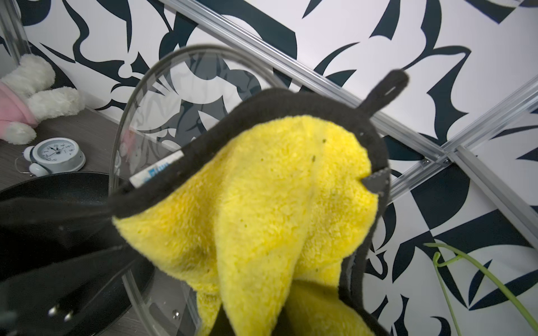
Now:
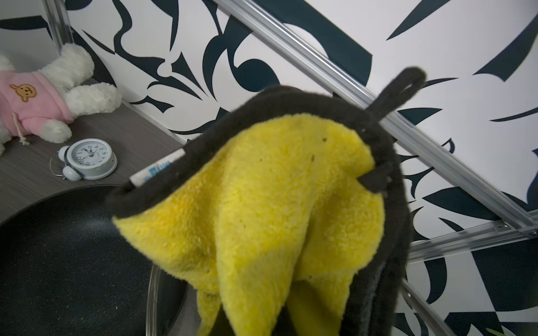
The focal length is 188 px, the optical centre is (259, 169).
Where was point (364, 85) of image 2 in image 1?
[296, 59]
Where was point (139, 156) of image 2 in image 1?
[107, 153]
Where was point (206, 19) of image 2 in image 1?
[156, 19]
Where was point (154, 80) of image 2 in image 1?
[116, 82]
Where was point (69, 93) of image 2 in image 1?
[31, 98]
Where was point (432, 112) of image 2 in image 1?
[350, 74]
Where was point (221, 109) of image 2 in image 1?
[183, 101]
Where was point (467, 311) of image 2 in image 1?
[411, 238]
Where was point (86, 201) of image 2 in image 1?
[55, 189]
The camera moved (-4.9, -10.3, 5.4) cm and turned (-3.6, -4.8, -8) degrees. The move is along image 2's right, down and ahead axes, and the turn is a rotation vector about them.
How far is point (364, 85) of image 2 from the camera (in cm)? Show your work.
In image 1: (296, 59)
Lens distortion: small, but non-square pixels can throw off triangulation
Estimated depth: about 36.7 cm
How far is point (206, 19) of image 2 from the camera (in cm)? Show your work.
In image 1: (156, 19)
Lens distortion: small, but non-square pixels can throw off triangulation
Estimated depth: about 39.7 cm
